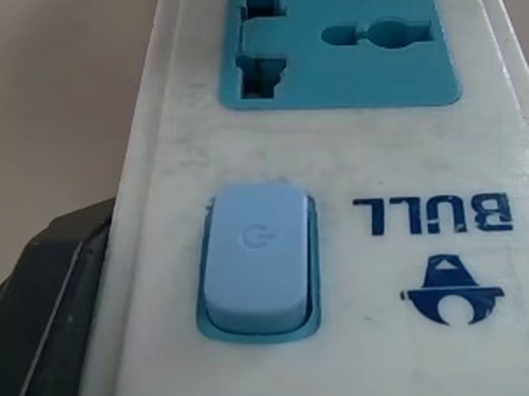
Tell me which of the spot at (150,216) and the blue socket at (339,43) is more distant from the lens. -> blue socket at (339,43)
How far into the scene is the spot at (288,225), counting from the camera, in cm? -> 7.6
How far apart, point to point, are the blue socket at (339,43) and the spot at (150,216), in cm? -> 4.4
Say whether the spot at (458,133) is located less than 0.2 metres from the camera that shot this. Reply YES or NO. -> YES.
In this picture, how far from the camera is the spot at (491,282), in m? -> 0.074
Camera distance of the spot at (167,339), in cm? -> 7.0
